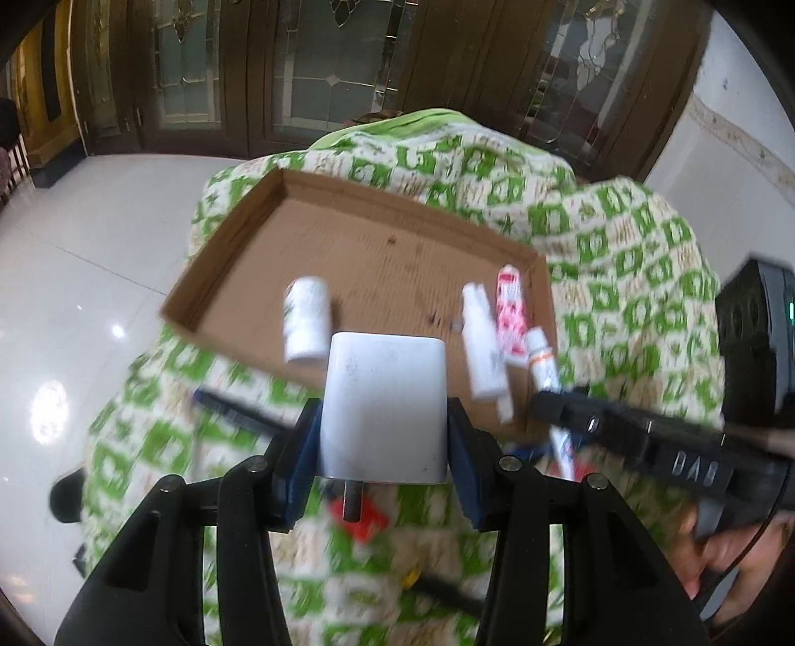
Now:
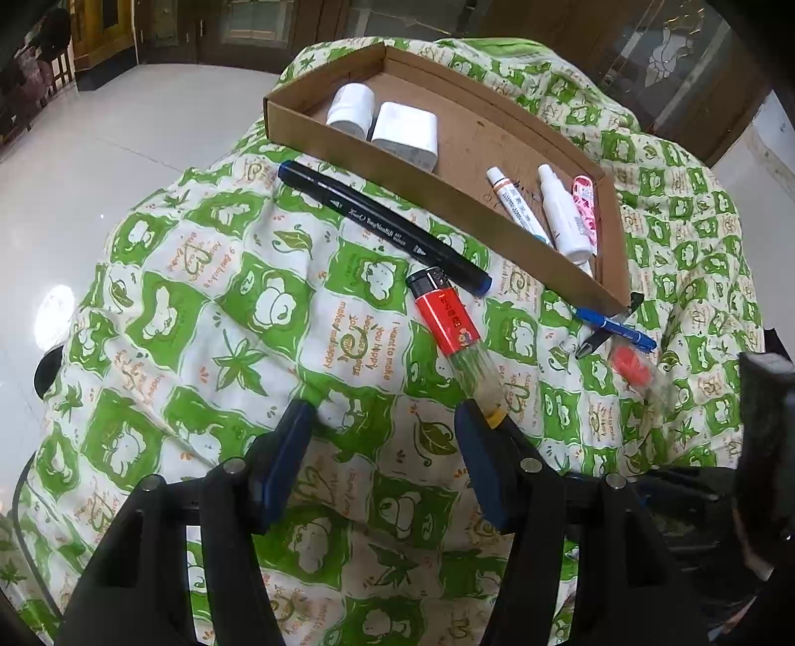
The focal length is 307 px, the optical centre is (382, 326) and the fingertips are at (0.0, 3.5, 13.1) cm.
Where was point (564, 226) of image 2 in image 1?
[479, 367]
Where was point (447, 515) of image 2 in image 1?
[383, 639]
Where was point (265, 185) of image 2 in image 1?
[188, 417]
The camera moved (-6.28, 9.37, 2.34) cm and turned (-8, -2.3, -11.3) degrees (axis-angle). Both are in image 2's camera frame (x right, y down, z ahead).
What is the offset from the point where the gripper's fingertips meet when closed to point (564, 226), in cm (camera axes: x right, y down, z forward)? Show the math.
Match in image 1: (479, 367)
Lens distortion: too large to triangulate
Depth by eye ≈ 19.7 cm
Right of the camera ≈ 14.1 cm
Down from the camera ≈ -7.7 cm
Offset = (right, down, depth) − fingertips = (14.1, -7.7, 19.7) − (0.0, 3.5, 13.1) = (14.1, -11.2, 6.6) cm
Would closing now pinch that exact spot? no
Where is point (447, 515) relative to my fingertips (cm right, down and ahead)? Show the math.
Match in image 1: (383, 639)
Lens distortion: too large to triangulate
Depth by eye ≈ 12.5 cm
Right of the camera ≈ 3.1 cm
Down from the camera ≈ 9.1 cm
Offset = (right, down, depth) − fingertips = (3.1, 9.1, 12.5) − (0.0, 3.5, 13.1) = (3.1, 5.6, -0.6) cm
Would closing now pinch that exact spot? no
